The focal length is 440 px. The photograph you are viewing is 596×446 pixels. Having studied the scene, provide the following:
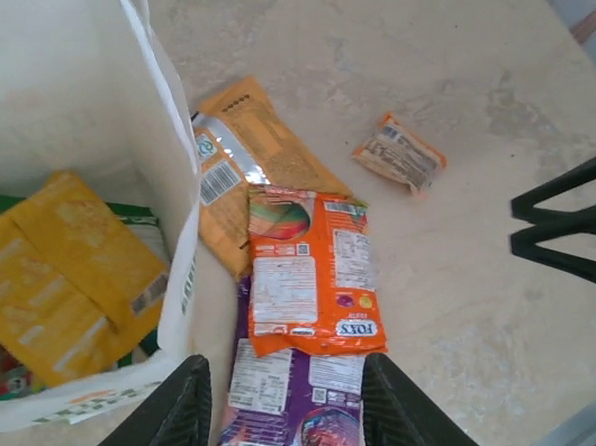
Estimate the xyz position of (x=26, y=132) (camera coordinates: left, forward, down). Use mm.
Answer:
(195, 305, -66)

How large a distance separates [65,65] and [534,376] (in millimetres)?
516

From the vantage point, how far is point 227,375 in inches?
15.71

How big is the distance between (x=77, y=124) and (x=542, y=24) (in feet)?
2.220

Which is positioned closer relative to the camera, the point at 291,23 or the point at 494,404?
the point at 494,404

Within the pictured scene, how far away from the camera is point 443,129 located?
1.827 feet

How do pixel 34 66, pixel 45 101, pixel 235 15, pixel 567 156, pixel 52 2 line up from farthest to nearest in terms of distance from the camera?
pixel 567 156
pixel 235 15
pixel 45 101
pixel 34 66
pixel 52 2

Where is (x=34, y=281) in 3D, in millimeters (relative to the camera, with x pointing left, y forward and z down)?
(178, 286, 39)

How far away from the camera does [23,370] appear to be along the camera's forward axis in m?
0.301

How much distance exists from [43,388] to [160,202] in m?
0.176

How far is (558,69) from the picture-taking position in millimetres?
644

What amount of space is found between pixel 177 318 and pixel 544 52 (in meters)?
0.694

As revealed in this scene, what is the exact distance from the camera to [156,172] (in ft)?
1.137

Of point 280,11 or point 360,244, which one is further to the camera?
point 280,11

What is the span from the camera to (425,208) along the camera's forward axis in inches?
20.10

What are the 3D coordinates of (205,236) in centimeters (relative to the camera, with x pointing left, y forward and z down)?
(9.1, 42.7, 1.3)

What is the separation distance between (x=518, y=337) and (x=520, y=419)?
8.3cm

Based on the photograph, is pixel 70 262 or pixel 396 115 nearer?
pixel 70 262

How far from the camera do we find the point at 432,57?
0.595 meters

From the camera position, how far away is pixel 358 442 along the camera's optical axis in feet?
1.260

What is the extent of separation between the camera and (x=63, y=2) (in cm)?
22.6

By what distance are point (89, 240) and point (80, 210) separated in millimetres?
26

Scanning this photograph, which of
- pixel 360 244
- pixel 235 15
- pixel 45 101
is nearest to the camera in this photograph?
pixel 45 101
